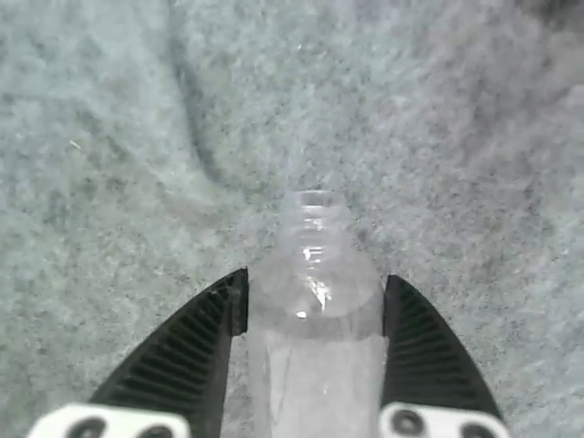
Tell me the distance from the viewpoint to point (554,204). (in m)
0.14 m
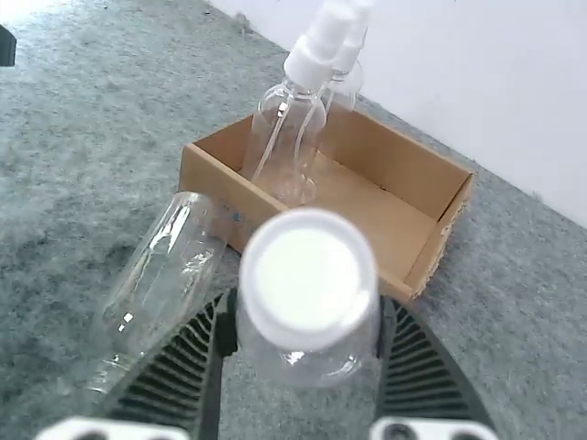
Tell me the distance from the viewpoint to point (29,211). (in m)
0.25 m
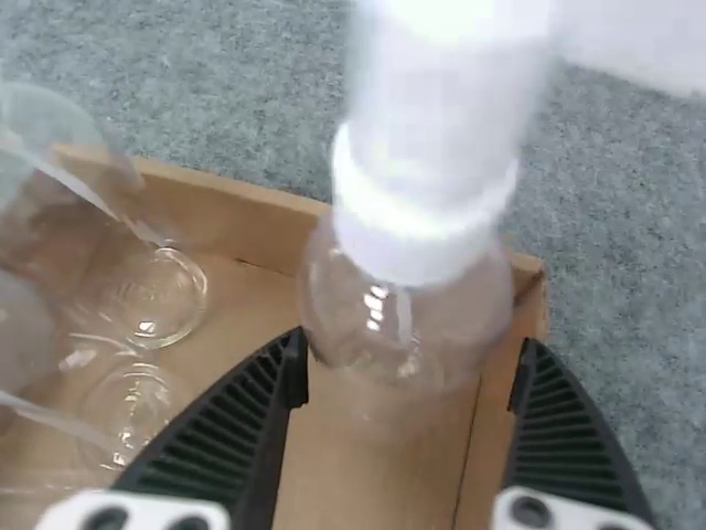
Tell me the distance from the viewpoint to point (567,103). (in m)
0.28 m
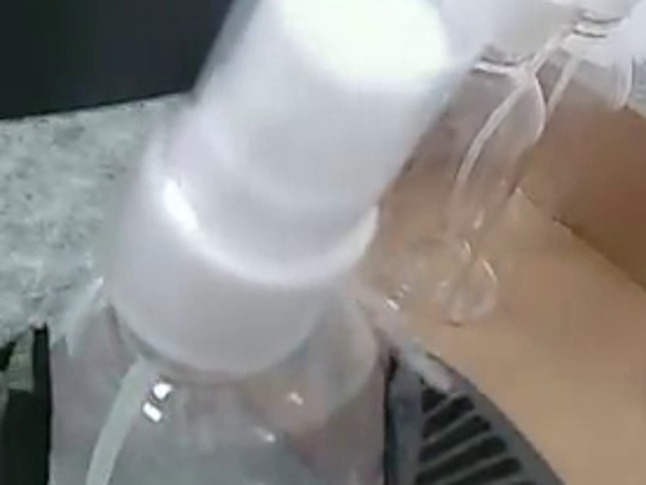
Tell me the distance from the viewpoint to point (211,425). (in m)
0.12 m
